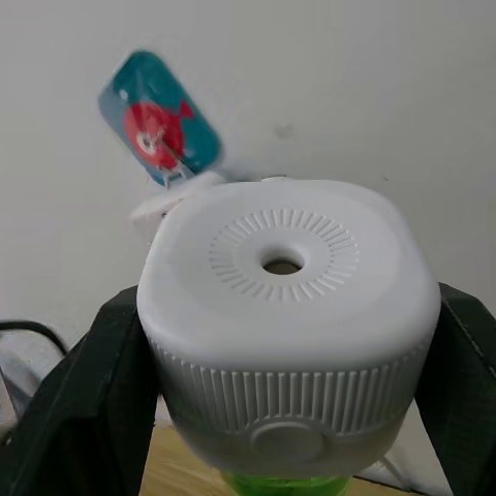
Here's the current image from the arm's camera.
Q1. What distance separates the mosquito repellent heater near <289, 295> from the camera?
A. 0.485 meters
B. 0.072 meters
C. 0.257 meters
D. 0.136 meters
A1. B. 0.072 meters

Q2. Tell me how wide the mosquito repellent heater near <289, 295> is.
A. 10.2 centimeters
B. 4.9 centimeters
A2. B. 4.9 centimeters

